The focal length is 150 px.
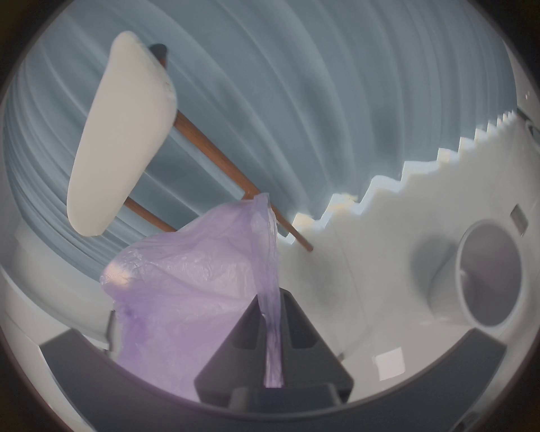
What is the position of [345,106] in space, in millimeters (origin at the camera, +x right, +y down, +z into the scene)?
(201, -296, 302)

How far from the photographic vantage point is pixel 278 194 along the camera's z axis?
565mm

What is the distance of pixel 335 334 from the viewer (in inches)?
14.32

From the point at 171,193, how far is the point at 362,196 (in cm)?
74.3

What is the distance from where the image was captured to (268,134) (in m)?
0.350

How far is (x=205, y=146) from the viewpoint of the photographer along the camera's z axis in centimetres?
25.1

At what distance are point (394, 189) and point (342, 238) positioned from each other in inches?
13.04

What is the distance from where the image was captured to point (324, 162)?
1.702ft

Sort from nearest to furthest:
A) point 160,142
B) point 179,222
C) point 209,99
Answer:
point 160,142 → point 209,99 → point 179,222

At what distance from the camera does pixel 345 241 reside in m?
0.530

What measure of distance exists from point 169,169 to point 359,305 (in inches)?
30.46

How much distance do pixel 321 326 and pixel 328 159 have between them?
58.6 cm

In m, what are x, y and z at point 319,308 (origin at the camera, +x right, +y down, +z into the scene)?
(0.173, 0.318, 0.443)

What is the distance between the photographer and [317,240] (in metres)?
0.600

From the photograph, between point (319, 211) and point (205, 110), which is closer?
point (205, 110)

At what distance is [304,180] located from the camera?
0.480 meters

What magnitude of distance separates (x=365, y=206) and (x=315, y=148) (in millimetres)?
328

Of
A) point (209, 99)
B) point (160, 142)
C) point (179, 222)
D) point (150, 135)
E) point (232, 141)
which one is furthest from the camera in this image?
point (179, 222)

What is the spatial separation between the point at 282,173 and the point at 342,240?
35.1cm

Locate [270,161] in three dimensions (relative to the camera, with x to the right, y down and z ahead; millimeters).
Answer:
(1, -177, 439)

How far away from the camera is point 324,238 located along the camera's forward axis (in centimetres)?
58.8

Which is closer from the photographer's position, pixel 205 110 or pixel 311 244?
pixel 205 110

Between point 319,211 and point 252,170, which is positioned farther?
point 319,211
